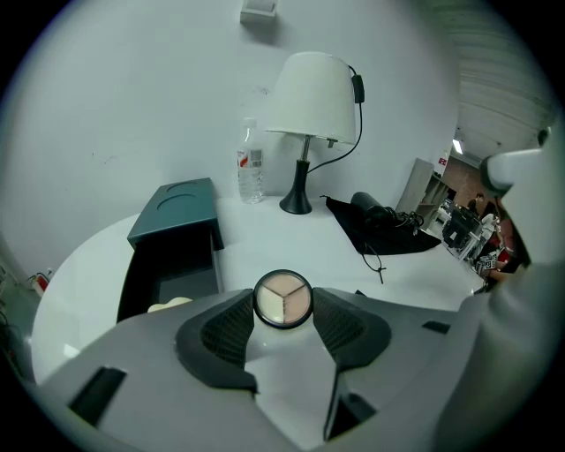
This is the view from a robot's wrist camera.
Prompt: Distance of the point at 371,131 from the lens?
Response: Around 16.1 inches.

Prompt: Please tell me the depth of the point at 199,166 as seen from the camera.
Response: 12.7 inches.

Prompt: How far back from the lens is the point at 316,121?
Response: About 7.1 inches.

Prompt: Depth of the point at 250,347 from the viewer?
Response: I'd say 4.6 inches.

Prompt: Depth of the point at 279,109 from the viewer?
Response: Roughly 7.6 inches from the viewpoint.

Prompt: What's the camera depth reading for the point at 230,334?
Response: Roughly 2.3 inches.

